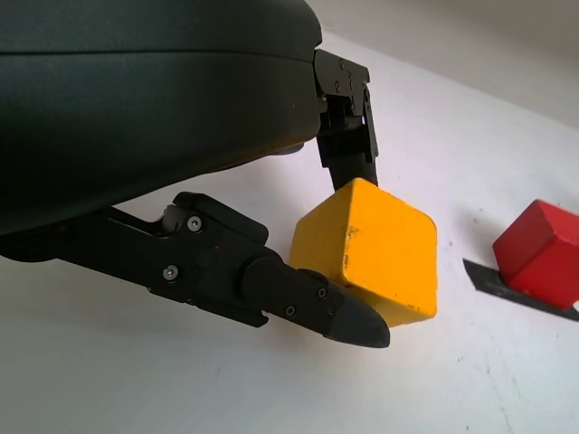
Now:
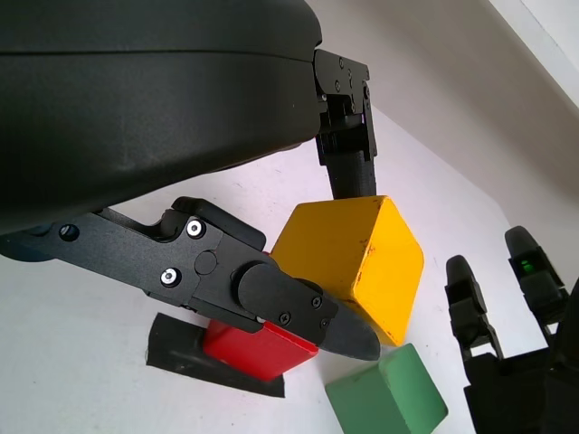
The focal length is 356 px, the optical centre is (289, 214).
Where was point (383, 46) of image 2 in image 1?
[532, 39]
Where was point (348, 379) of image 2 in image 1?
out of view
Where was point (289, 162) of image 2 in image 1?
[489, 153]
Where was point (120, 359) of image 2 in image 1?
[460, 286]
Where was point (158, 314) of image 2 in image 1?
[466, 260]
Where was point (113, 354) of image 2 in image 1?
[454, 284]
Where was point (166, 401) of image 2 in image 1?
[502, 315]
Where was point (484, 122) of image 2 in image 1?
out of view
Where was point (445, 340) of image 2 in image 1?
out of view
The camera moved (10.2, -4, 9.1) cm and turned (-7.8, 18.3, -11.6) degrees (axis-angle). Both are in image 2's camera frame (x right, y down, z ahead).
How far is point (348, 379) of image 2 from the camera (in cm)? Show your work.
Match in image 1: out of view, so can't triangulate
Depth by eye ≈ 22.0 cm
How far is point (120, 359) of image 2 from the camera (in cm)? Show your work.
Match in image 1: (460, 286)
Lens distortion: small
Corrected for the turn = (460, 286) rotated by (7.8, -18.3, 11.6) degrees = (322, 251)
Parallax in x = 322 - 120 = 202 px
Pixels from centre = 322 - 289 = 33 px
Depth = (focal length · move right - pixels from centre · move ahead) / parallax = (356 · 10.2 - 33 · 9.1) / 202 = (3631.2 - 300.3) / 202 = 3330.9 / 202 = 16.5 cm
